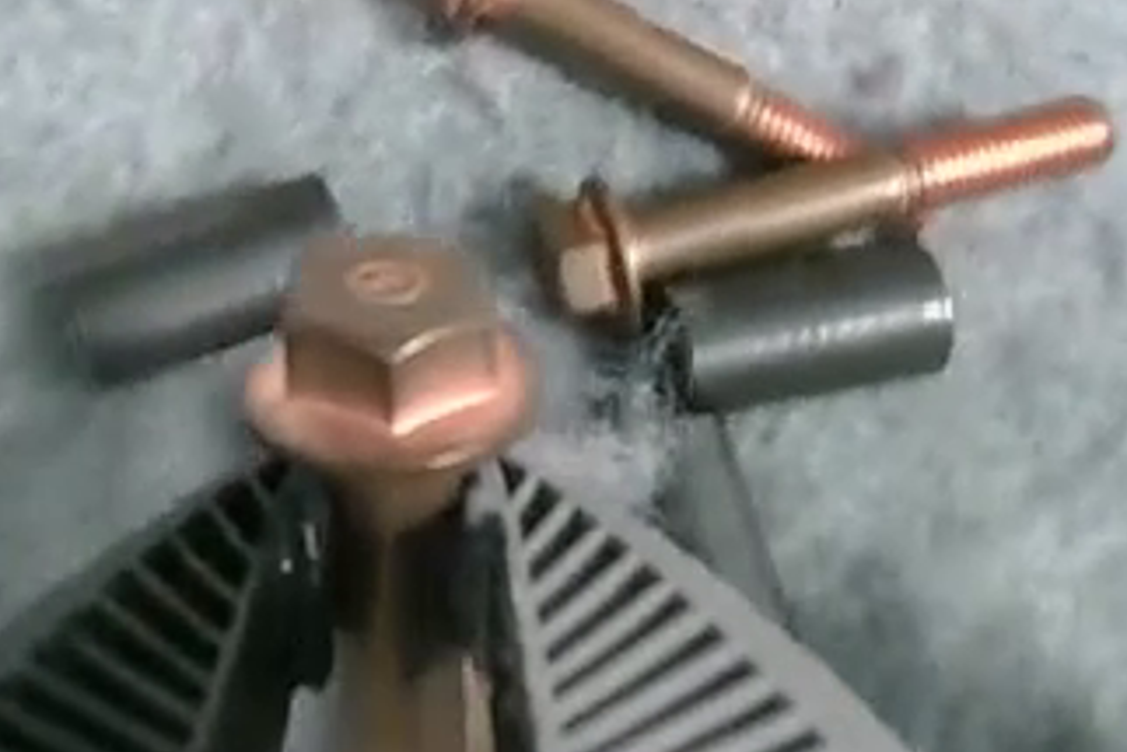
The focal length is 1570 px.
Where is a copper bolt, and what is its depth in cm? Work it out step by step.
Pixel: (610, 253)
Edge pixels: (546, 261), (1081, 171)
Size in the image = √((1081 − 546)² + (261 − 171)²) = 543 px
Real size ≈ 7.1 cm
Distance = focal length × real size / size in the image = 1570 × 7.1 / 543 = 20.5 cm
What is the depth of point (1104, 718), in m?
0.191
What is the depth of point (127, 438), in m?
0.193
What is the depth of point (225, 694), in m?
0.101
